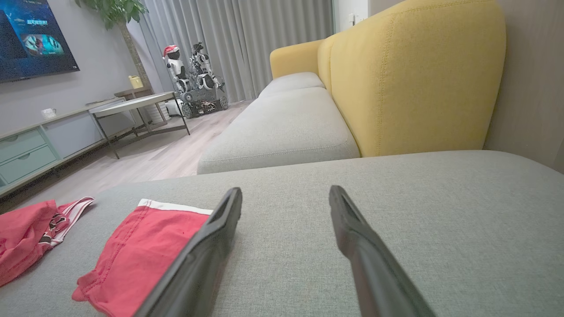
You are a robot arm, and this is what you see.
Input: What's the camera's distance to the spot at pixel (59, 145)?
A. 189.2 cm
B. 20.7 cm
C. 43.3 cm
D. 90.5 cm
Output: A.
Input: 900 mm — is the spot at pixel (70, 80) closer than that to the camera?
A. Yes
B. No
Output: B.
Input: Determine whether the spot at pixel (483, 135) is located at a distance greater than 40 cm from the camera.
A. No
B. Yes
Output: B.
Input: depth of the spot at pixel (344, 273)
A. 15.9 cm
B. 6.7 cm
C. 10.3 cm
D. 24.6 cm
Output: D.
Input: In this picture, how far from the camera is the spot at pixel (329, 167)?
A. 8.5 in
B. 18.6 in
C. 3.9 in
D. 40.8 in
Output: B.
